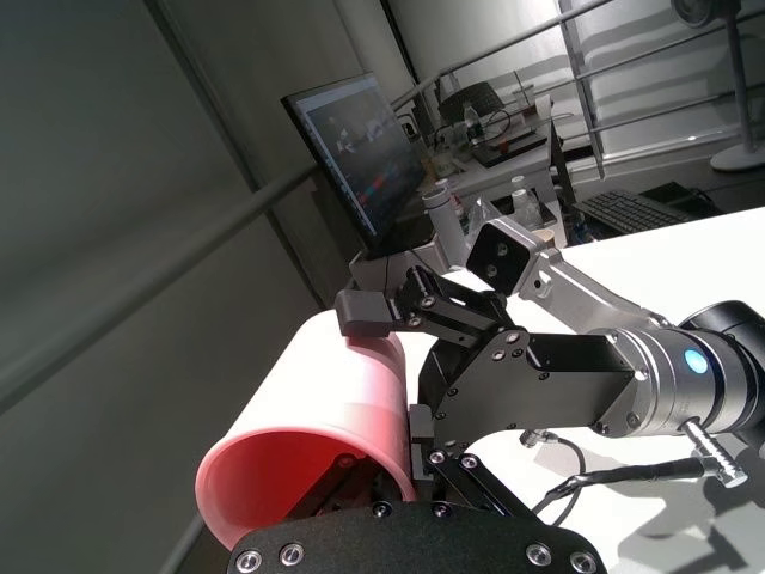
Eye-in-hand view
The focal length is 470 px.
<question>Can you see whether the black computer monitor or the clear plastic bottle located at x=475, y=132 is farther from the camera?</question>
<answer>the clear plastic bottle</answer>
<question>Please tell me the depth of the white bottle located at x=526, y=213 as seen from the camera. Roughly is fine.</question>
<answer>around 1094 millimetres</answer>
